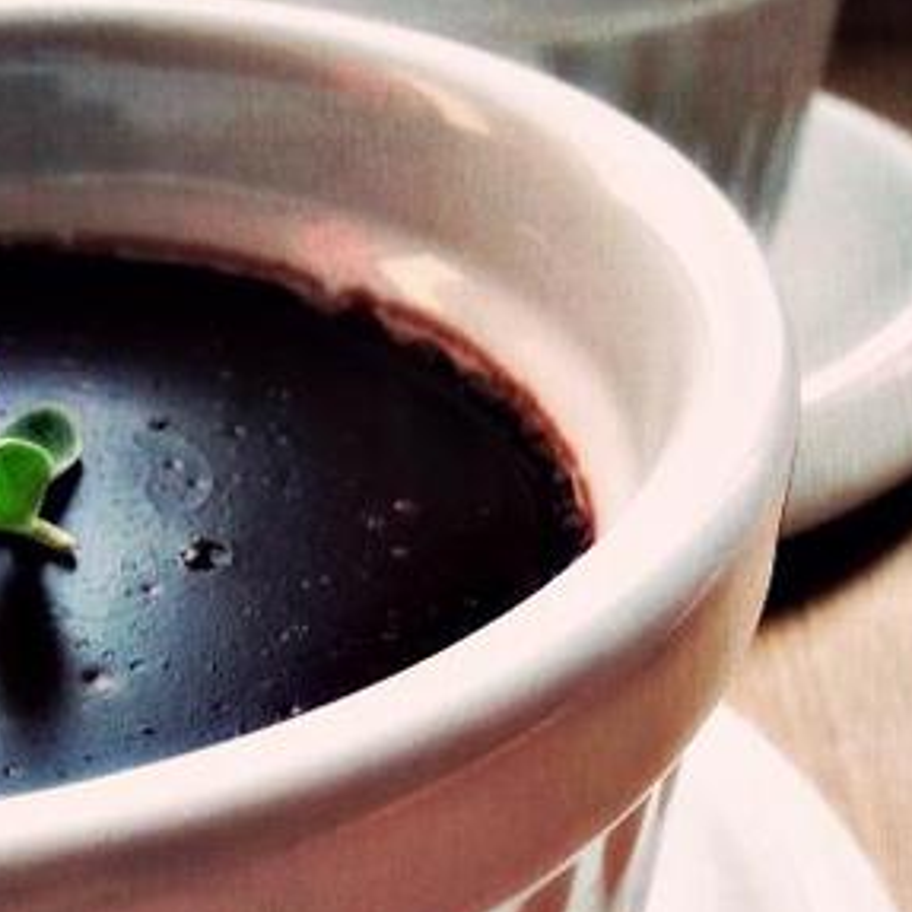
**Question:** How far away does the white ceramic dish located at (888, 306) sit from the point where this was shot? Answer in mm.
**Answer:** 424

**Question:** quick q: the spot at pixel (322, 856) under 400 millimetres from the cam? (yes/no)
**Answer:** Yes

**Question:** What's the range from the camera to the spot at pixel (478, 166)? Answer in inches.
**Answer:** 12.1

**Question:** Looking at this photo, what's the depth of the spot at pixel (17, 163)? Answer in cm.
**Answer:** 32.9

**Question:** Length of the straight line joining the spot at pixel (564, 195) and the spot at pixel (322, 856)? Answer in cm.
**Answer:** 8.4

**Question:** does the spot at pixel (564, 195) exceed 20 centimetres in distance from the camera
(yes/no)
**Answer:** Yes

